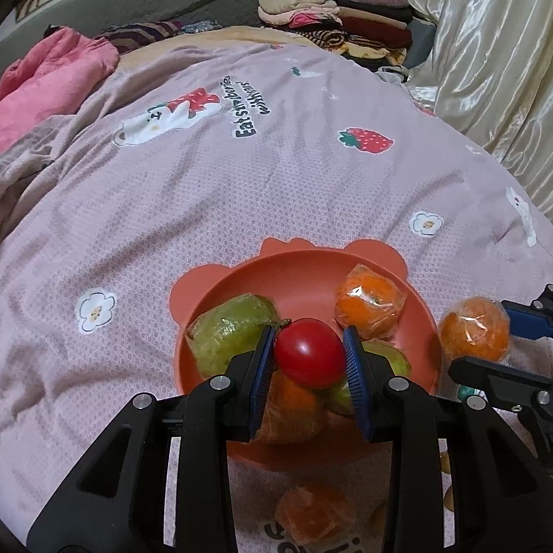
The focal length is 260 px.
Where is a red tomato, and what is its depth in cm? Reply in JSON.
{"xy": [308, 358], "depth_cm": 10.0}
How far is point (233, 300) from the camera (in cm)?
13.1
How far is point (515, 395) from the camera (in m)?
0.07
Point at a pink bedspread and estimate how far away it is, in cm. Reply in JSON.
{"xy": [180, 191], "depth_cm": 18.9}
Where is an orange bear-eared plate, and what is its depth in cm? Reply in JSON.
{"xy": [300, 272], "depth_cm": 17.2}
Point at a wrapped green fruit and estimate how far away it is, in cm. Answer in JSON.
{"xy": [227, 329], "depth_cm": 12.2}
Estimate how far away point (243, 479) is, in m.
0.10
